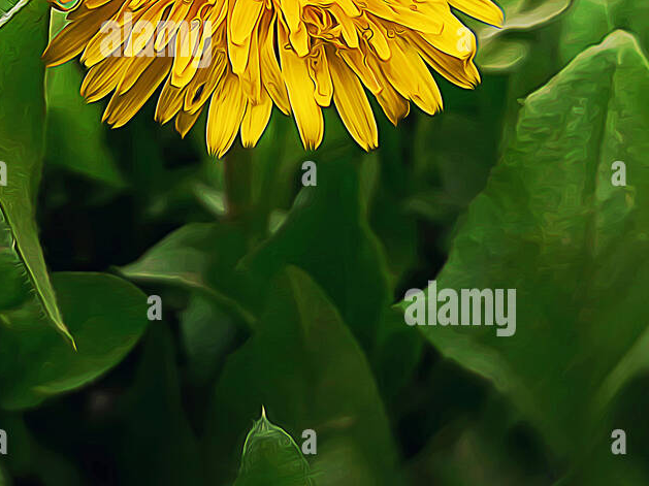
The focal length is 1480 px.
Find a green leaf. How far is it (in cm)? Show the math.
Pixel: (585, 245)
Endpoints: (545, 434), (634, 40)
Size in the image = √((634 - 545)² + (434 - 40)²) = 404 px
True size ≈ 3.1 cm
Distance = focal length × true size / size in the image = 1480 × 3.1 / 404 = 11.4 cm
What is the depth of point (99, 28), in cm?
11.1
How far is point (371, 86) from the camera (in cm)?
11.3
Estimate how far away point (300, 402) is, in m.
0.114
